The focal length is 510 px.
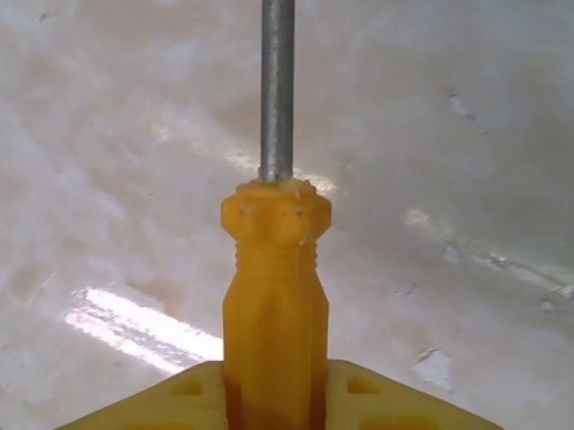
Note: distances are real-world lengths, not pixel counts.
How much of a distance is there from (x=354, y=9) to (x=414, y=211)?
8.1 centimetres

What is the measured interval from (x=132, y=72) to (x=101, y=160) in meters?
0.04

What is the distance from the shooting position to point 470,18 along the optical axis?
0.611 ft

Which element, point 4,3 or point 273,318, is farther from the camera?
point 4,3

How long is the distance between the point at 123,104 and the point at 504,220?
0.512 feet

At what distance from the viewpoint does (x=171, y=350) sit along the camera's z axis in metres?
0.21

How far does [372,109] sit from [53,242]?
0.14 metres

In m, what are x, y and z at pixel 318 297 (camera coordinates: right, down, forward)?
(0.005, 0.013, 0.081)

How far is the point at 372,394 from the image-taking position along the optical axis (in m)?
0.08

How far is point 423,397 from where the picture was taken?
7.8 cm

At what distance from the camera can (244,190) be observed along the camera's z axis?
0.08 m

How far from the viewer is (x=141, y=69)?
0.20m

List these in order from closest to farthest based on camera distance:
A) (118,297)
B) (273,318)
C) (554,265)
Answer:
(273,318)
(554,265)
(118,297)

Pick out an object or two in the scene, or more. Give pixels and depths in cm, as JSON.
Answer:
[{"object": "thin metal shaft", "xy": [276, 15], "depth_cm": 8.2}]

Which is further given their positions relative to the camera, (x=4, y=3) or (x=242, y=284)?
(x=4, y=3)

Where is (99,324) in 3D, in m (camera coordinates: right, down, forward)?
(-0.079, 0.046, 0.210)

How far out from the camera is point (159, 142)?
0.670 ft

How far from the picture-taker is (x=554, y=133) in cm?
18.3
